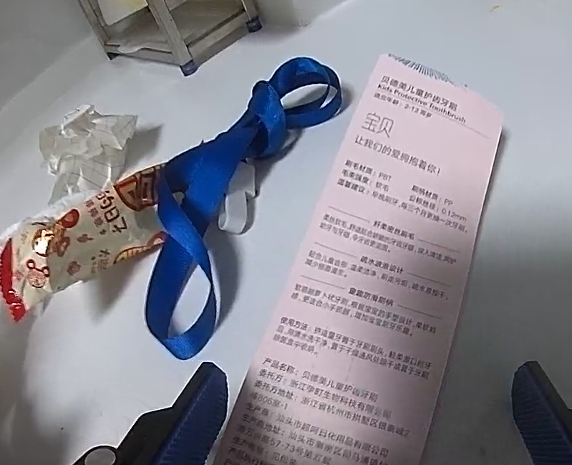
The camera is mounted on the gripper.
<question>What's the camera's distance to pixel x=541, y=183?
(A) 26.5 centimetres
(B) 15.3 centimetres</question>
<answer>B</answer>
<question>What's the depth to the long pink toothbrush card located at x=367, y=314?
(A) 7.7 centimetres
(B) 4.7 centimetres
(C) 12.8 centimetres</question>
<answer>C</answer>
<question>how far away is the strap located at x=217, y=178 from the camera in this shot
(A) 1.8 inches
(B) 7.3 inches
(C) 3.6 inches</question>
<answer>B</answer>
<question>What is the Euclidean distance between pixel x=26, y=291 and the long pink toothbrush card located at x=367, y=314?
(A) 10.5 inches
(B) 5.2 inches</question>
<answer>B</answer>
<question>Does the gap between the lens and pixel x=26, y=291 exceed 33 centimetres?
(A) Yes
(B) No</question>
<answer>B</answer>
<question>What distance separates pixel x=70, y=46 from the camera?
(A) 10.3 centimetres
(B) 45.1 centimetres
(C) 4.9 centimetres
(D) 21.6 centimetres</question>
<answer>B</answer>
